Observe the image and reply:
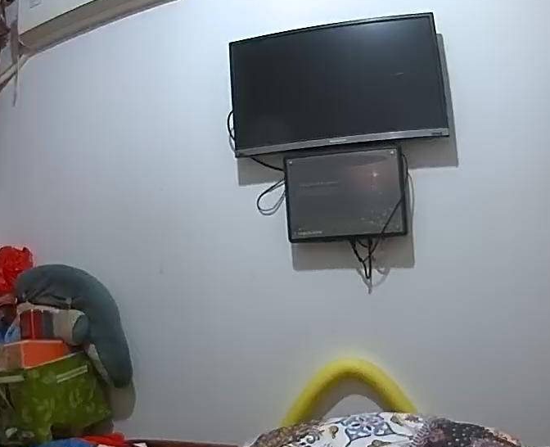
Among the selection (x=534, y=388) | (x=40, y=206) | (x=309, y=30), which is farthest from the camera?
(x=40, y=206)

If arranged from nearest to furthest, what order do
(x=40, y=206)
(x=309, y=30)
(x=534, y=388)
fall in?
(x=534, y=388) < (x=309, y=30) < (x=40, y=206)

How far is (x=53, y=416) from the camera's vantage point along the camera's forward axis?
1.591 meters

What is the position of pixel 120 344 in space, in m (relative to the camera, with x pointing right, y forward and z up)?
(-0.597, 1.847, -0.447)

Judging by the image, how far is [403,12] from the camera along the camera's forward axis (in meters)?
1.639

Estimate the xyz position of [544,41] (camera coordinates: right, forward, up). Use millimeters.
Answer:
(897, 1486, 664)

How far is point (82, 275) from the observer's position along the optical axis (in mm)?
1856

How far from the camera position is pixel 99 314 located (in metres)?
1.830

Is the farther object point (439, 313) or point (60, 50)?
point (60, 50)

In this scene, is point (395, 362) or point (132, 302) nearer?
point (395, 362)

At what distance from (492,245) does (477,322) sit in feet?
0.842

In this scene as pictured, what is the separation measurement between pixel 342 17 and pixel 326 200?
0.678 meters

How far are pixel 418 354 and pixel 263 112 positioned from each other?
964 millimetres

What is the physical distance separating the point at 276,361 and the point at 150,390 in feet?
1.822

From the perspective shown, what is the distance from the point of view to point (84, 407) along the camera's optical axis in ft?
5.735

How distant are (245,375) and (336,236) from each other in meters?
0.615

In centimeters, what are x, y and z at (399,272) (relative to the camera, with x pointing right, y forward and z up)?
(40.8, 162.3, -15.4)

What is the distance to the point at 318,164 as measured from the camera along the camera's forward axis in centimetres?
164.1

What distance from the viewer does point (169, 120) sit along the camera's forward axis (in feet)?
6.255

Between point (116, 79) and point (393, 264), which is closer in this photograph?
point (393, 264)

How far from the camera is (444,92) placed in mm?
1525

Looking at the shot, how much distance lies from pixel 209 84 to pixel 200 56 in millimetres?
130

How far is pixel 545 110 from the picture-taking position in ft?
4.867
